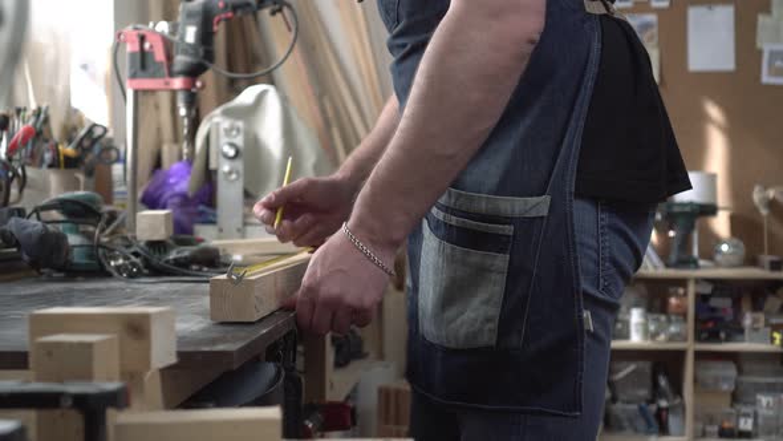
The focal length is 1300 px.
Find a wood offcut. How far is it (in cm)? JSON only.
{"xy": [120, 322], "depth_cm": 142.7}
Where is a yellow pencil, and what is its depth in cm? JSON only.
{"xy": [284, 183], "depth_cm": 219.8}
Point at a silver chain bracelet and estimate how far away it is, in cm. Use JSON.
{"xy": [366, 251], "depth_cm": 174.3}
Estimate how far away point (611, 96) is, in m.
1.832
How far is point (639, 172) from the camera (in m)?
1.826
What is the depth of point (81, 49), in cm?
313.0
